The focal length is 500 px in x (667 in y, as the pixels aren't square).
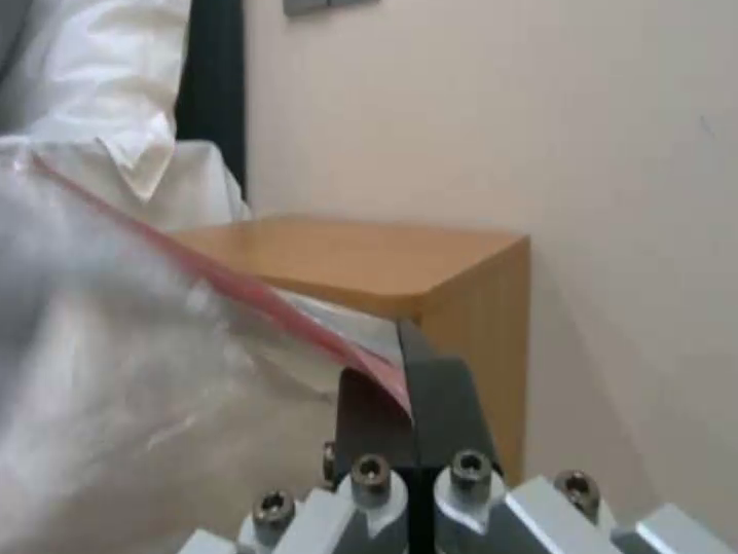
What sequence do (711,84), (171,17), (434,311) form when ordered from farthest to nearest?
(171,17)
(711,84)
(434,311)

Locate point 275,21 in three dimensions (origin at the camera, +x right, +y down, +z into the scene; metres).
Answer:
(-0.154, -0.318, 0.836)

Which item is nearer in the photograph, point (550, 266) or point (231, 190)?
point (550, 266)

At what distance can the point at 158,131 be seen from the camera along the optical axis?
73.1 centimetres

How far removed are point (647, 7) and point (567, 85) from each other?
0.099 m

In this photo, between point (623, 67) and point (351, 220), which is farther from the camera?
point (351, 220)

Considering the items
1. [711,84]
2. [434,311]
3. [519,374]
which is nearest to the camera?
[434,311]

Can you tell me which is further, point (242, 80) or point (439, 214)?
point (242, 80)

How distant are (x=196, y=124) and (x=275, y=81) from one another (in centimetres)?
14.7

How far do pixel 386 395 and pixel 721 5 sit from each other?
1.940ft

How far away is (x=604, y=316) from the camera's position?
618mm

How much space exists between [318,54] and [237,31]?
0.162m

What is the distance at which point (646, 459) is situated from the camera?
2.008ft

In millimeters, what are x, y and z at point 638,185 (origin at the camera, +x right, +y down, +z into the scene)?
(314, -80, 584)

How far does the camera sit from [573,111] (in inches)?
24.16

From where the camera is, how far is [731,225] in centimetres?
54.1

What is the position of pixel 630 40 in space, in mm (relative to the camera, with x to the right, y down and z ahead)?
(298, -202, 574)

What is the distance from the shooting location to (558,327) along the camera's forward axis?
65.1 cm

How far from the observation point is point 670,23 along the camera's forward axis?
0.552 meters

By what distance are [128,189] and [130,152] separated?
0.038m

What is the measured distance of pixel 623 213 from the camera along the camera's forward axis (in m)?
0.596

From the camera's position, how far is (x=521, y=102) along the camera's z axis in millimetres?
644

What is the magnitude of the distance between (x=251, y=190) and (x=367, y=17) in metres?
0.316
